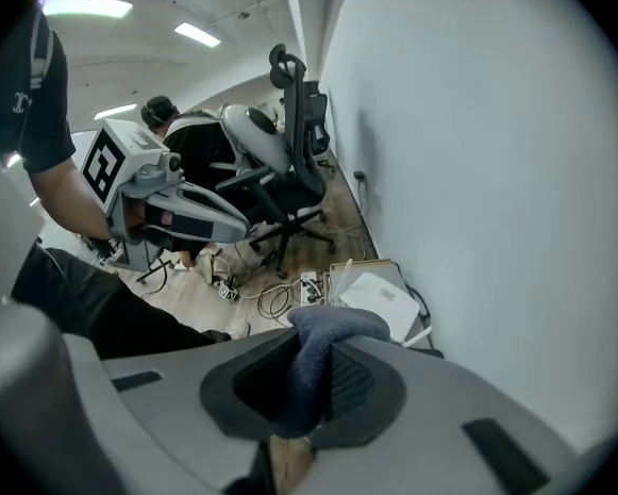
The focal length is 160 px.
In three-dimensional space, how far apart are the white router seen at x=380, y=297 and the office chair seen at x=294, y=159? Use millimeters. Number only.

669

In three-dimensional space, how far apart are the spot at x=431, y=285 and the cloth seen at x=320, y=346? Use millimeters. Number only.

420

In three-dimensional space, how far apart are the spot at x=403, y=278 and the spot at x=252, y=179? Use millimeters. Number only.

701

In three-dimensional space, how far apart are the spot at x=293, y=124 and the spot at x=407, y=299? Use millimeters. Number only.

792

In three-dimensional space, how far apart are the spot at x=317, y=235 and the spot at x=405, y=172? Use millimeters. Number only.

729

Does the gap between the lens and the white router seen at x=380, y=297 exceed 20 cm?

yes

